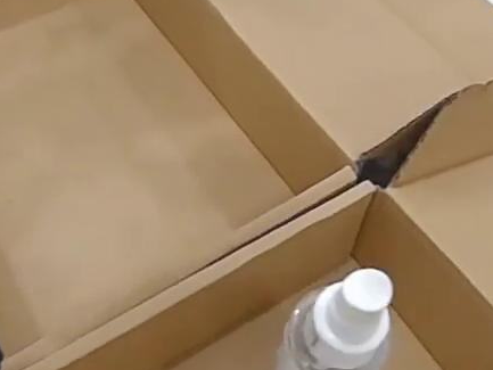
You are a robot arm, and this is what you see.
<question>Width of the white cap please. Tell me briefly.</question>
<answer>The true width of the white cap is 0.026 m.</answer>
<question>depth from camera for the white cap
Tell me briefly.</question>
<answer>The estimated depth of the white cap from the camera is 0.170 m.</answer>
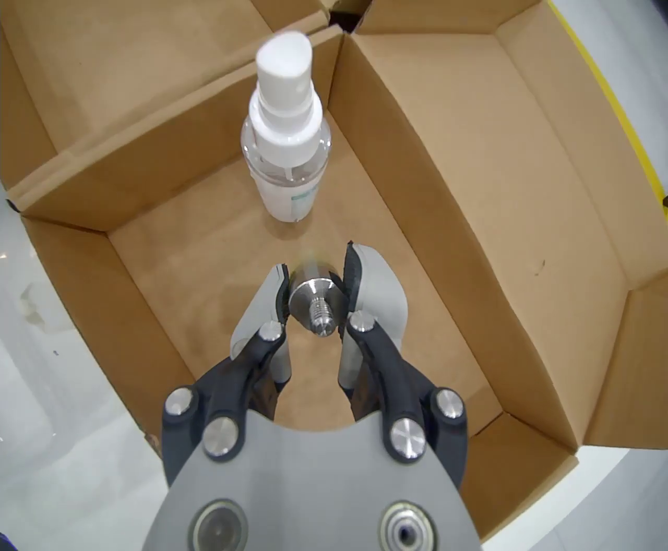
<question>depth from camera for the bottle
Tell me briefly.</question>
<answer>The estimated depth of the bottle from the camera is 0.088 m.</answer>
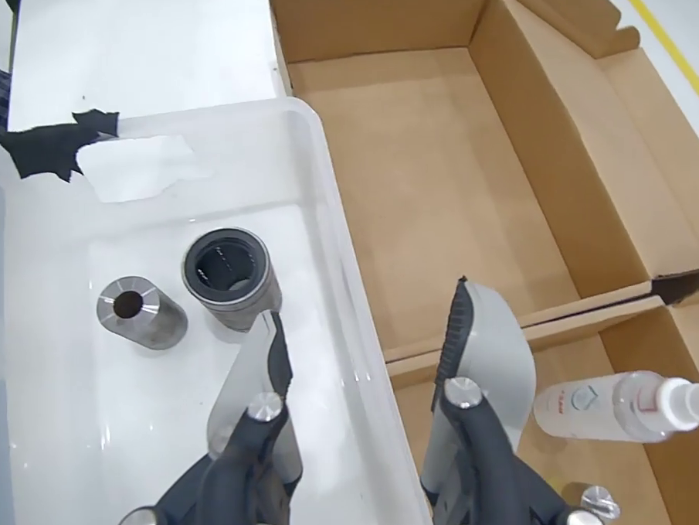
<question>depth from camera for the bottle at pixel (645,407)
Tell me briefly.</question>
<answer>The estimated depth of the bottle at pixel (645,407) from the camera is 0.187 m.</answer>
